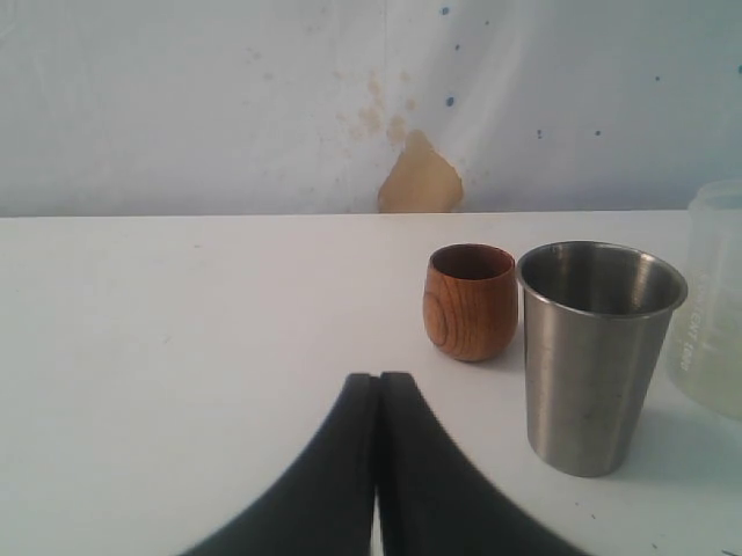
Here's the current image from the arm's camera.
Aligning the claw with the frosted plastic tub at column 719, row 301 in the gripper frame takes 22 centimetres to the right and 8 centimetres down.
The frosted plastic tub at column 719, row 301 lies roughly 33 centimetres from the fingertips.
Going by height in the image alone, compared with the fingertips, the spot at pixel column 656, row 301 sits higher.
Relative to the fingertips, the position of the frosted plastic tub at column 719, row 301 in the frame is higher.
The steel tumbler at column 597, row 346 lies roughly 21 centimetres from the fingertips.
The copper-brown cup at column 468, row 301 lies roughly 30 centimetres from the fingertips.
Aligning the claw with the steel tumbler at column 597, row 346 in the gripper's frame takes 11 centimetres to the right and 8 centimetres down.
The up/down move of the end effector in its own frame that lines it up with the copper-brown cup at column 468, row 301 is 10 centimetres down.
